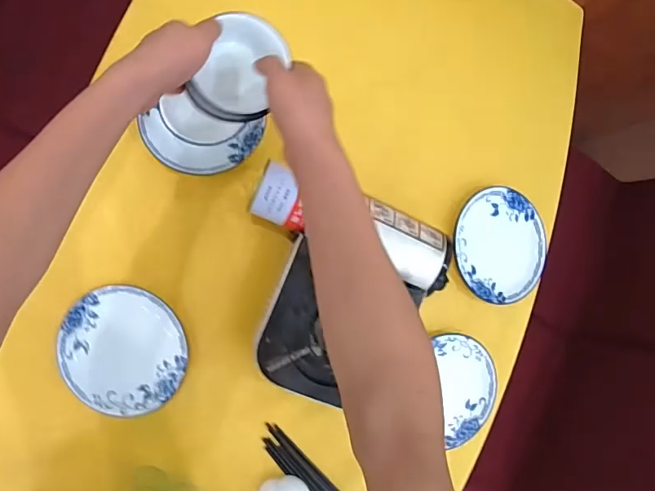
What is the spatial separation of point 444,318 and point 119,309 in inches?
16.64

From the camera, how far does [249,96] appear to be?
0.51 metres

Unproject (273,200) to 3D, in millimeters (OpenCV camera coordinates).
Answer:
(-58, -49, 546)

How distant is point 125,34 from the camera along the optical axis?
60.2cm

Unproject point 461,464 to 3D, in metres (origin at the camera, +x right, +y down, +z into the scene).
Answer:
(0.206, 0.311, 0.667)

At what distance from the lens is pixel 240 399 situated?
0.60 meters

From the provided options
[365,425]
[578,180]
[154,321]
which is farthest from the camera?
[578,180]

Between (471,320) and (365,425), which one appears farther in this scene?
(471,320)

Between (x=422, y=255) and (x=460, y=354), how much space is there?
0.18 m

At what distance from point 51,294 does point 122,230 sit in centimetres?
12.4

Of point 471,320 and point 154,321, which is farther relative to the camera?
point 471,320

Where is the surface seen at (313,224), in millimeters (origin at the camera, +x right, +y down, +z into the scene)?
(-11, -17, 412)

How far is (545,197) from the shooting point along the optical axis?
723mm

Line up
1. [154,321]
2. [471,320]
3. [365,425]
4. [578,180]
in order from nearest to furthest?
[365,425]
[154,321]
[471,320]
[578,180]

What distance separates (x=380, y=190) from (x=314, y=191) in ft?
0.85

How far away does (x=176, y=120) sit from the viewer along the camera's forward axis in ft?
1.92

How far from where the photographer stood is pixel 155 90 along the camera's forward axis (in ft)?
1.17

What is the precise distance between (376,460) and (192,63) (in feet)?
1.10

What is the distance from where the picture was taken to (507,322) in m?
0.71

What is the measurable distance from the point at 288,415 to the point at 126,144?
0.40 m

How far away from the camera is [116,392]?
1.811 ft

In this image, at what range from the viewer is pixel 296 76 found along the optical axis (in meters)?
0.43
